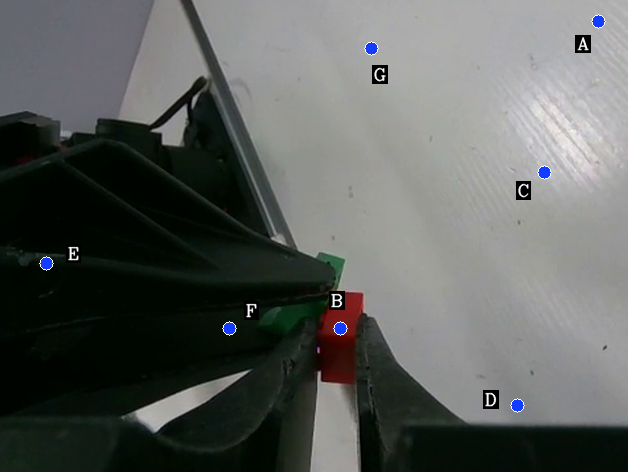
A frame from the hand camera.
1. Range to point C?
about 26.3 centimetres
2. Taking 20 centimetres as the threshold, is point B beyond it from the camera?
no
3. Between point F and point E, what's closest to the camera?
point E
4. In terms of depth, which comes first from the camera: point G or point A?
point A
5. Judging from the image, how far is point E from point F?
about 5.0 centimetres
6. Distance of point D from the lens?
about 27.5 centimetres
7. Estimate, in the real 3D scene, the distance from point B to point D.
about 18.6 centimetres
